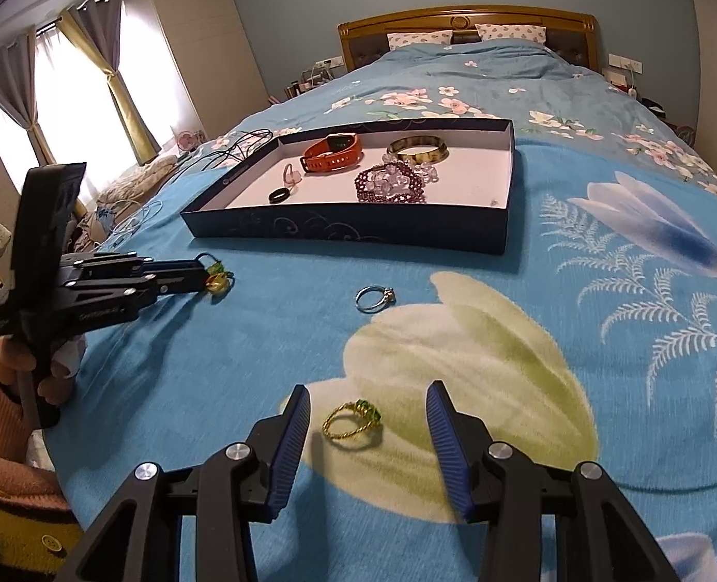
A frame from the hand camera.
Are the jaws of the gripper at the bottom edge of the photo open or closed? They are open.
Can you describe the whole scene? In a bedroom, a bed is covered with blue floral bedding, and a shallow dark box with a pale interior sits on it holding bracelets, an orange-banded watch and other small items. Two rings lie on the bedding in front of the box, one silver-colored and one gold-colored with a green stone. An open black gripper reaches in from the bottom, while a person at the left holds another black gripper near a small gold and green piece.
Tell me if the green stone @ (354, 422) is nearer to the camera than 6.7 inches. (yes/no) Yes.
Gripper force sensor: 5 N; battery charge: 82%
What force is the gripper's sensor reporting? The gripper force sensor reports 5 N.
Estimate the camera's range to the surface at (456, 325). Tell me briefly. Roughly 5.8 inches from the viewpoint.
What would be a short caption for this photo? Grippers sorting jewelry on a bed
